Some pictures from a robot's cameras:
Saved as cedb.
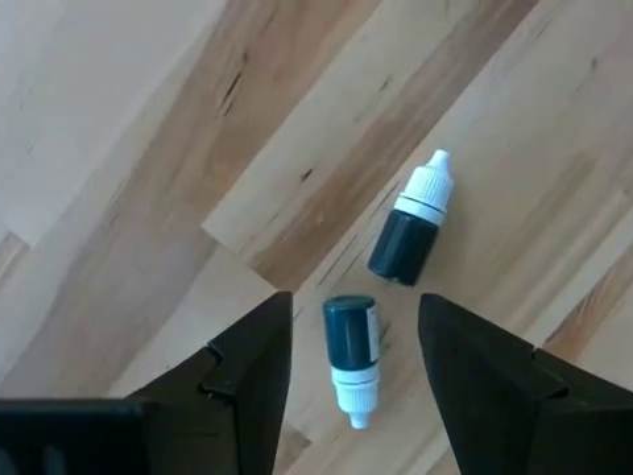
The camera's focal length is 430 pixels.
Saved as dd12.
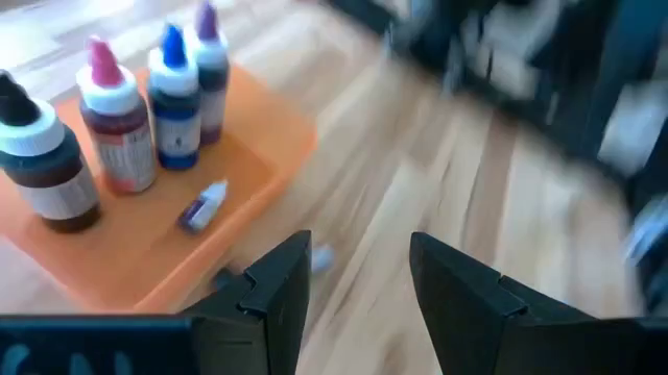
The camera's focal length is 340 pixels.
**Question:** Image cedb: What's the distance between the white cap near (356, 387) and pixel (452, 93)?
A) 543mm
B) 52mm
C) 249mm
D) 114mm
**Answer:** D

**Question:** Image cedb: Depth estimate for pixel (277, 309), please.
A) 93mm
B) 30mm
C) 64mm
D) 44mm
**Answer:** A

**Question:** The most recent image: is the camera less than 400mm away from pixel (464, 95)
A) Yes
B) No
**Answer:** B

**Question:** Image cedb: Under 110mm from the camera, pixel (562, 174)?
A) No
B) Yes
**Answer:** A

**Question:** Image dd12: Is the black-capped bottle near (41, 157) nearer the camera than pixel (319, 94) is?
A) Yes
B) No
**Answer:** A

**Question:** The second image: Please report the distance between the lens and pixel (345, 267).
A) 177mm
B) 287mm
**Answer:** B

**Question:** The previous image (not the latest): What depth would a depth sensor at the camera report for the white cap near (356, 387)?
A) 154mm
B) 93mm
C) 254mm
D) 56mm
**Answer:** A

